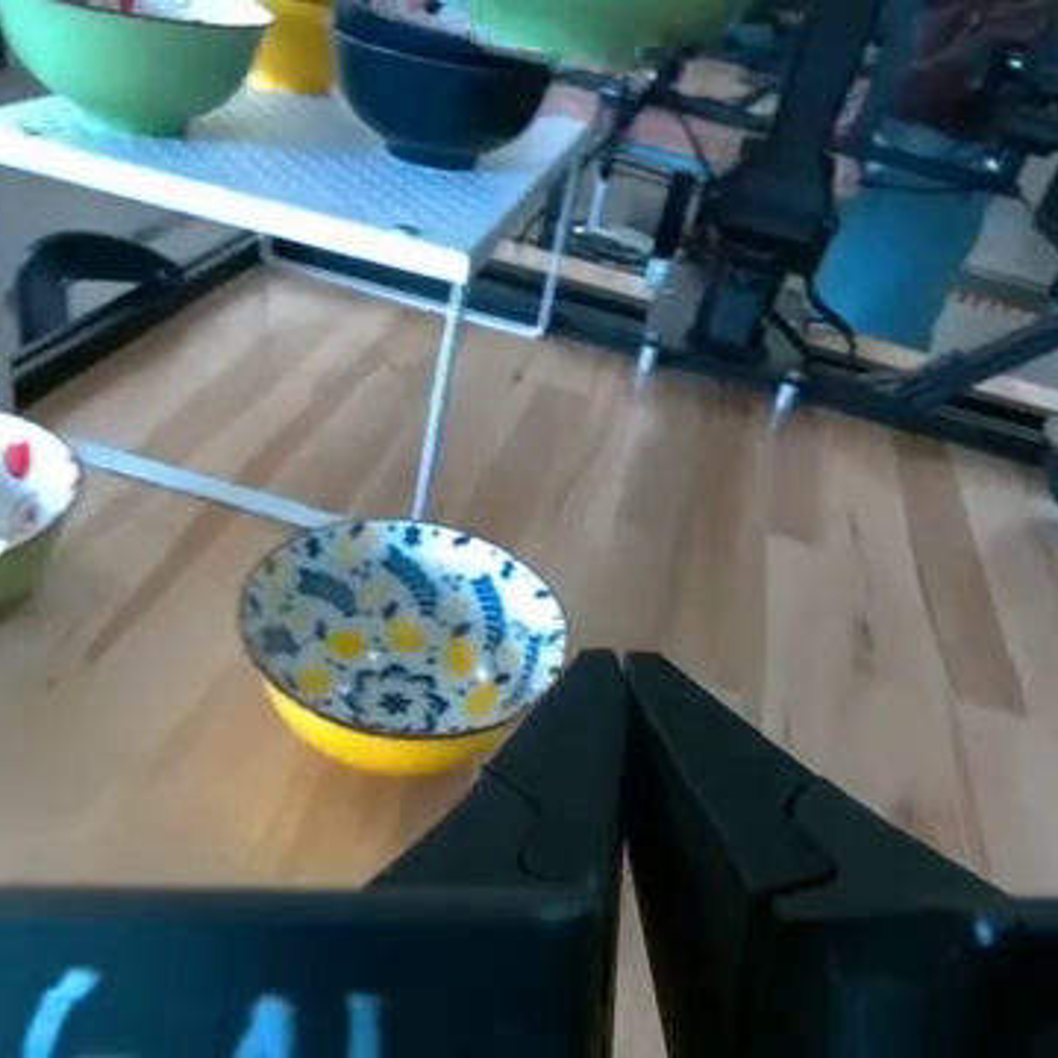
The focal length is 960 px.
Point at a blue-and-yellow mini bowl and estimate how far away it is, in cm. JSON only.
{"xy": [401, 618], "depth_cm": 40.1}
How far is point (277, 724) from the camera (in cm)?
36.7
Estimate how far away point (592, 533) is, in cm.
52.2
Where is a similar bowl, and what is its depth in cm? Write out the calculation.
Pixel: (151, 63)
Edge pixels: (27, 67), (251, 67)
Size in the image = 251 - 27 = 224 px
Actual size ≈ 9.1 cm
Distance from the camera = focal length · actual size / size in the image = 960 · 9.1 / 224 = 39.0 cm
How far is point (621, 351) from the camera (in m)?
0.739
